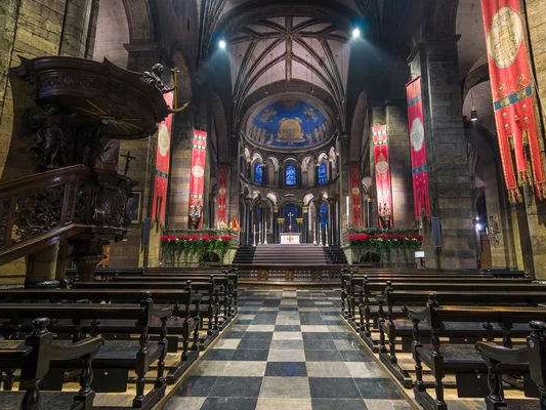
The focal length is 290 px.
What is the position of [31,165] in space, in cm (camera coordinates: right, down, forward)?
(-367, -60, 460)

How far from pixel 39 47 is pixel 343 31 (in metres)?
17.8

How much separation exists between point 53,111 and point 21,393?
4247mm

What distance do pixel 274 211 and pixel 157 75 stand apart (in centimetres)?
2606

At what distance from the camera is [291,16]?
18.1m

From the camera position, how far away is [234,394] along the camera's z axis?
259 cm

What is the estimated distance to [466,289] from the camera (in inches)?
139

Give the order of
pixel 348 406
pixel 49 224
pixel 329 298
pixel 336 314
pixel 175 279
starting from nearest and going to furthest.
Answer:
pixel 348 406, pixel 49 224, pixel 175 279, pixel 336 314, pixel 329 298

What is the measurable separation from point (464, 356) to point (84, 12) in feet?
24.5

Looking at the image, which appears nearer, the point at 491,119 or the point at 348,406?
the point at 348,406

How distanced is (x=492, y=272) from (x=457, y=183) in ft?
10.8

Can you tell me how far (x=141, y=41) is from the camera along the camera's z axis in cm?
990

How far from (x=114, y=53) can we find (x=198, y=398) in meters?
13.2

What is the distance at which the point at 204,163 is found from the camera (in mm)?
13889

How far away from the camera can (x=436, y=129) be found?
8.83 metres

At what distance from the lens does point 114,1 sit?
9724 mm

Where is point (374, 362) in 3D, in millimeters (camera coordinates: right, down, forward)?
(1168, 1803, 3282)

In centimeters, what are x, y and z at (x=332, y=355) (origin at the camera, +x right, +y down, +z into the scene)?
(73, 183, 352)

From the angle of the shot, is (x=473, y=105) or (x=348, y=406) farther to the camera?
(x=473, y=105)

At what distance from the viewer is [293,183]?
32020mm

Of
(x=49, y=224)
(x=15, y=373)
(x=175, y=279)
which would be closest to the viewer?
(x=15, y=373)

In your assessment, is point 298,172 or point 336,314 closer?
point 336,314

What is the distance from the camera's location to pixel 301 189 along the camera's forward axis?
1238 inches
